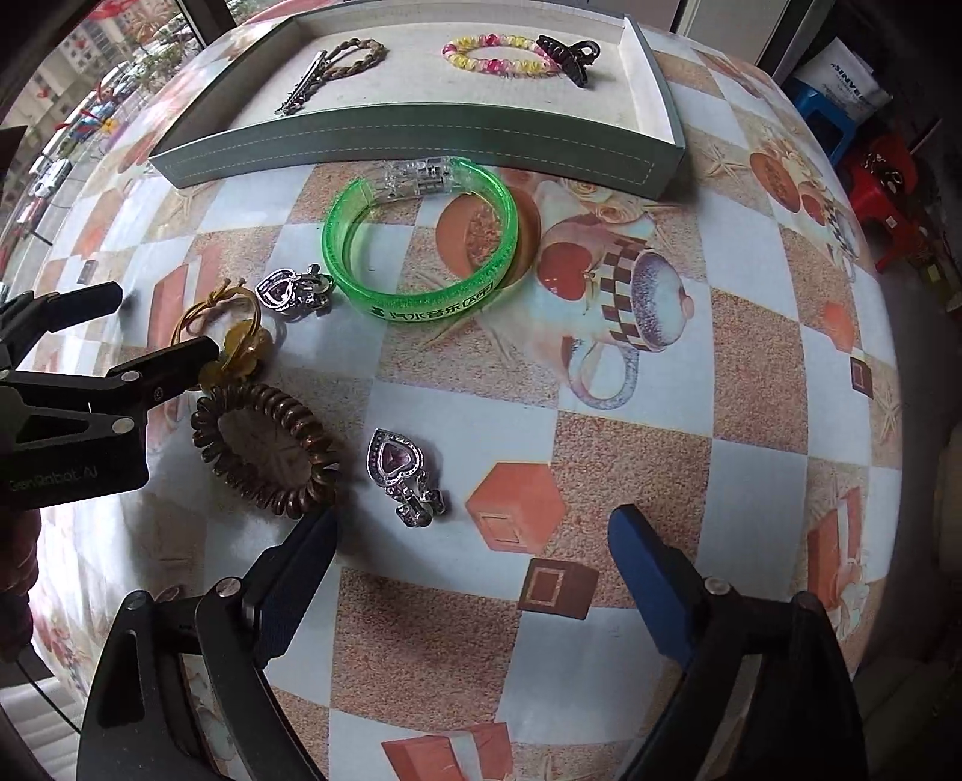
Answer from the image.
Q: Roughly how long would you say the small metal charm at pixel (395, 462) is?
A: 3.3 cm
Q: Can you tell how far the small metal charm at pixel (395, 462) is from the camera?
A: 11.6 cm
